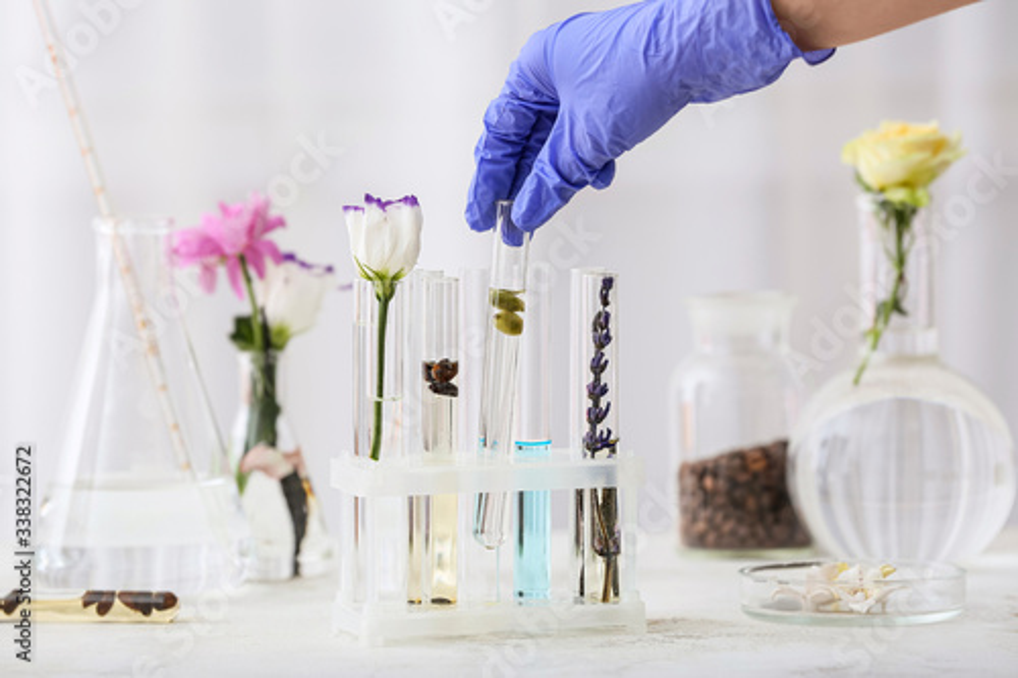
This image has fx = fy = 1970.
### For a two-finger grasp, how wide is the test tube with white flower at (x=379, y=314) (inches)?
0.8 inches.

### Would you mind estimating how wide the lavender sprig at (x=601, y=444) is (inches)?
0.6 inches.

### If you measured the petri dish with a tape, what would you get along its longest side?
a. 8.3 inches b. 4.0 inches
b.

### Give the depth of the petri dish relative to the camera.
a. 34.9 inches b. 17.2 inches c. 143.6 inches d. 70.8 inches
a.

